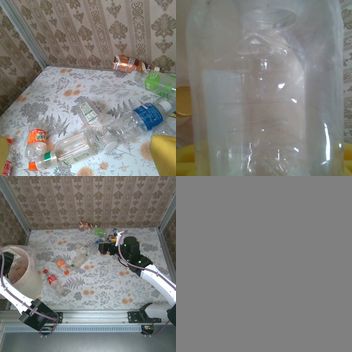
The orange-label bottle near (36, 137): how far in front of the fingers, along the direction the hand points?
Approx. 263 mm
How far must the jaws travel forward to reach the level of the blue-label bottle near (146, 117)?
Approx. 211 mm
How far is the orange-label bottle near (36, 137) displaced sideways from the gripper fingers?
123 mm to the left
